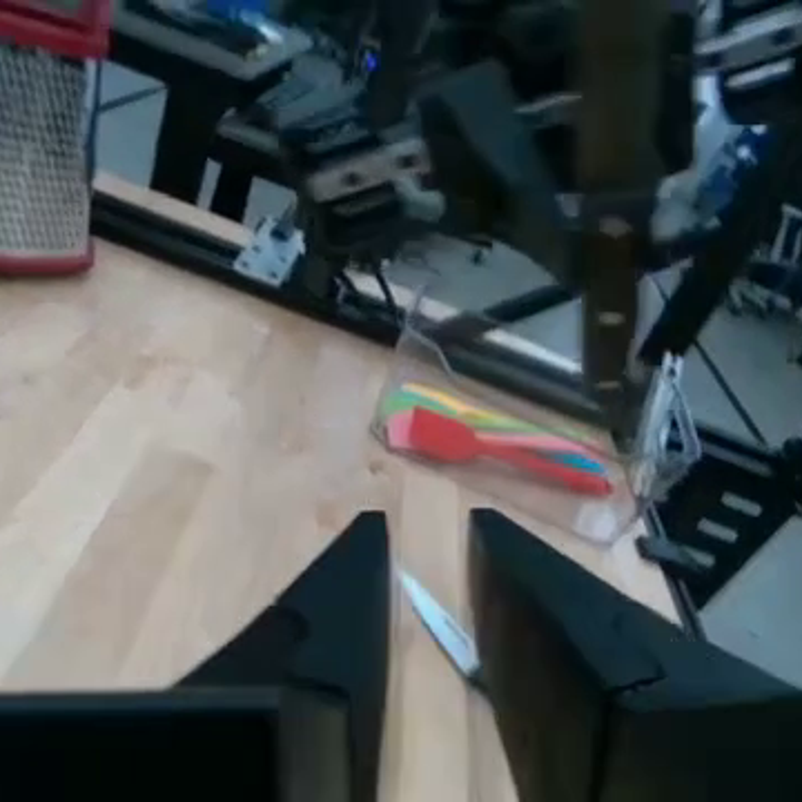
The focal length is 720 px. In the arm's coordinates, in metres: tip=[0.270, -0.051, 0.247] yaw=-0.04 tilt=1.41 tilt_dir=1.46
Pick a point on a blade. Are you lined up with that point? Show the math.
Blade: at (455, 642)
Going straight down, the gripper lands: below the picture
Gap right in the picture ~ 0.149 m
Gap up in the picture ~ 0.228 m
Picture right, in the arm's axes = (cos(yaw), sin(yaw)) = (cos(-0.04), sin(-0.04)) = (0.999, -0.040)
Picture up, in the arm's axes = (-sin(yaw), cos(yaw)) = (0.040, 0.999)
Move = gap right * picture right + gap up * picture up = 0.149 * (0.999, -0.040) + 0.228 * (0.040, 0.999) = (0.158, 0.222) m
Goal = tip + move = (0.270, -0.051) + (0.158, 0.222) = (0.428, 0.171) m
Length of the move = sqrt(0.158**2 + 0.222**2) = 0.272 m
Lined up (within 0.02 m)? 0.272 >= 0.02, so no
